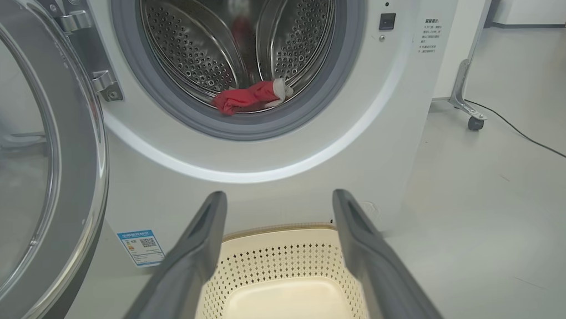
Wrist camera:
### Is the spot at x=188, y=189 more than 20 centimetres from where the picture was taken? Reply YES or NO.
YES

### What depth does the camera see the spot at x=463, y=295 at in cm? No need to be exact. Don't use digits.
fifty-four centimetres

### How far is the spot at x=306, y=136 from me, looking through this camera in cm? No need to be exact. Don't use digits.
forty-two centimetres

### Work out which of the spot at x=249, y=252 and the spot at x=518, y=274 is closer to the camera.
the spot at x=249, y=252

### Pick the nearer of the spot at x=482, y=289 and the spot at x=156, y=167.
the spot at x=156, y=167

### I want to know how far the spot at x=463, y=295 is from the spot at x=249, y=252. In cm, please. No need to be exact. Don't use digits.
forty-five centimetres

